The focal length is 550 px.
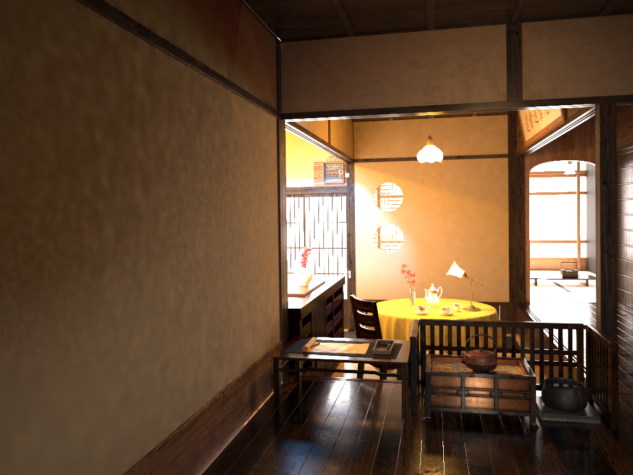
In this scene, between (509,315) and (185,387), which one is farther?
(509,315)

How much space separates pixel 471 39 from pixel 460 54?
12cm

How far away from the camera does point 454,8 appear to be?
359cm

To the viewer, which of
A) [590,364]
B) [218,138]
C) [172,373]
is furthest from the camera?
[590,364]

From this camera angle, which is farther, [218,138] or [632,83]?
[632,83]

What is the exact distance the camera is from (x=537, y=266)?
37.7ft

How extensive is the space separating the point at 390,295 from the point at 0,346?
6781mm

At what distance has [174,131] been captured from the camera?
2.49 meters

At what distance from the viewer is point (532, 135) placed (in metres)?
6.15

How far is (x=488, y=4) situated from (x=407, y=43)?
0.67 m

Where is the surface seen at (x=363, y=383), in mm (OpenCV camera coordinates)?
(349, 1212, 4099)

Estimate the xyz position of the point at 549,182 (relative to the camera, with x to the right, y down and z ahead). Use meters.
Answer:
(6.57, -1.11, 15.43)

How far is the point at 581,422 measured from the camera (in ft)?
10.8

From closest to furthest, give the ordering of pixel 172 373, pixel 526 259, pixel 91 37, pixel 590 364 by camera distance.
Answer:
pixel 91 37
pixel 172 373
pixel 590 364
pixel 526 259

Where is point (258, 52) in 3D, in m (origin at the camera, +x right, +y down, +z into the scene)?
(-0.39, -1.14, 3.72)

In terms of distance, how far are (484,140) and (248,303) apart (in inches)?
207

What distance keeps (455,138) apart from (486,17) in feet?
13.3

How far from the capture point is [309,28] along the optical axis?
3923mm

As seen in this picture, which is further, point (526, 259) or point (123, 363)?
point (526, 259)

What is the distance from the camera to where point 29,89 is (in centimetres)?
160

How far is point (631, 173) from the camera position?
6.63 metres

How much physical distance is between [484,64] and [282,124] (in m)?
1.54

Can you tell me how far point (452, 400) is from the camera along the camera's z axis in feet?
11.0
